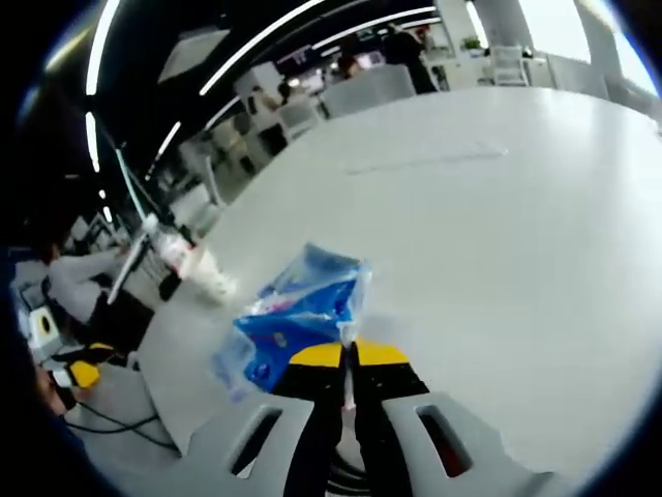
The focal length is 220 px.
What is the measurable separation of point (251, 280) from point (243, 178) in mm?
4263

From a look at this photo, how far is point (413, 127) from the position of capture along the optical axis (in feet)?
1.53

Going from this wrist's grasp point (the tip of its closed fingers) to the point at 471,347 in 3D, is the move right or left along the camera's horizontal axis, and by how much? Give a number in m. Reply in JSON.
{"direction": "right", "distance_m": 0.088}

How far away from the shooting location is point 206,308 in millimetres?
316

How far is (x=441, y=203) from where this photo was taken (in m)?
0.26

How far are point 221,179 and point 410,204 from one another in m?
4.64

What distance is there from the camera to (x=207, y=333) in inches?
10.63

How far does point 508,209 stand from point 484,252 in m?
0.07

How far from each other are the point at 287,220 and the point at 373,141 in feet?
0.95

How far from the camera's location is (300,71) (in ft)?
8.53

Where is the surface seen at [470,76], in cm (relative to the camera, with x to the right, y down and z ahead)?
(164.9, -214.4, 183.5)

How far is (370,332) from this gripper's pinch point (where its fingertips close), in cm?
6.2

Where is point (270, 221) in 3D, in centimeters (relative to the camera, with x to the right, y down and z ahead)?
(-14.1, -4.4, 42.0)

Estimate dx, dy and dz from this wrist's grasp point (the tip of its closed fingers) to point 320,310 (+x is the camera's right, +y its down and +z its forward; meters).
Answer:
(-0.025, -0.012, 0.011)

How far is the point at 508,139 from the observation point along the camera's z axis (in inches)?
11.19

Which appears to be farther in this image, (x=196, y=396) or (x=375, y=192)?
(x=375, y=192)

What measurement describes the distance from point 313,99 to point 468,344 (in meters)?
3.05

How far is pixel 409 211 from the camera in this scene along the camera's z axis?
0.27 metres

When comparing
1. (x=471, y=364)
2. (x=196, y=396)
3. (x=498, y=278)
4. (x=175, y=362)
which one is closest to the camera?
(x=471, y=364)

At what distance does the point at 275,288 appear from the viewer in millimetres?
260

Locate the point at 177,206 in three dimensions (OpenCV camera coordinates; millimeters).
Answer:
(-1464, -326, 1541)

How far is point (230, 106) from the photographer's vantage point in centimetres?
318.4

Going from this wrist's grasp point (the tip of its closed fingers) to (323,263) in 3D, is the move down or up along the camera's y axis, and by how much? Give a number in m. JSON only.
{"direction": "up", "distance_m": 0.033}

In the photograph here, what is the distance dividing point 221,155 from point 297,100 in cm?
236.3

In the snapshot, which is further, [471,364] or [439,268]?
[439,268]

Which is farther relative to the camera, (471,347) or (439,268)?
(439,268)

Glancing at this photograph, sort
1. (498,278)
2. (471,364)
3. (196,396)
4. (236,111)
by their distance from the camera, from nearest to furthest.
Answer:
(471,364)
(498,278)
(196,396)
(236,111)
